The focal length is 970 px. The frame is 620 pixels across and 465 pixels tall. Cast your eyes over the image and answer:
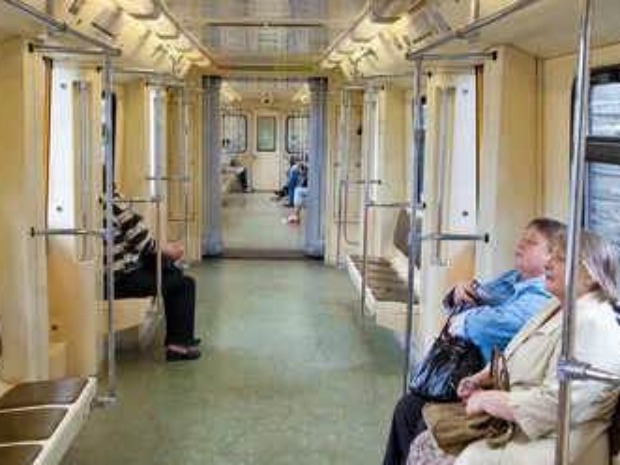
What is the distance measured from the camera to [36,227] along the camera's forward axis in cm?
524

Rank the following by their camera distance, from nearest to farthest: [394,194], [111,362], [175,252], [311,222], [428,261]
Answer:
[111,362], [428,261], [175,252], [394,194], [311,222]

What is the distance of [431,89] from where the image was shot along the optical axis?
6.46 metres

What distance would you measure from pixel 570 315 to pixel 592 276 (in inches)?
45.4

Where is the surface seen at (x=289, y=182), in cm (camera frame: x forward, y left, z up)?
(2209, 47, 112)

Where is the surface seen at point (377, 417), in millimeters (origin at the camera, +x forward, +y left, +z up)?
(6121, -429, -1175)

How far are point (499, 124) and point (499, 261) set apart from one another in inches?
29.2

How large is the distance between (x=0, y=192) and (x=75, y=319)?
168 centimetres

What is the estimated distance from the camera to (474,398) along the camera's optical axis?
3.54 m

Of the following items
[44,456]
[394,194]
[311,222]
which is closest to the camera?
[44,456]

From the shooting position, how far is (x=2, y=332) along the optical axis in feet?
17.0

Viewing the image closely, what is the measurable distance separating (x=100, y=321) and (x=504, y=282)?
3.41m

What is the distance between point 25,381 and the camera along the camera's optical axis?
17.0 ft

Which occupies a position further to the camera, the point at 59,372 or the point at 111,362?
the point at 59,372

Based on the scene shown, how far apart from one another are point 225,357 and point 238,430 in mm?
1871

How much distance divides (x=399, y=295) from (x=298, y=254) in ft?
19.7

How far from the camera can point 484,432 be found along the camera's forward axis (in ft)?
11.6

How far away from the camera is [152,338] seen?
27.5 feet

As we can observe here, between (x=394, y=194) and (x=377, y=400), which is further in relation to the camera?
(x=394, y=194)

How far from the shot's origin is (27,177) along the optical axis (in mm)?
5168

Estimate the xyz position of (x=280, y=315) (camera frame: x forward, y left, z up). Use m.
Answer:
(9.37, 0.29, -0.81)

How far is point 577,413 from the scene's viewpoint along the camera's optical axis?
3.36 metres

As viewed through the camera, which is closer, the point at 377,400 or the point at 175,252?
the point at 377,400
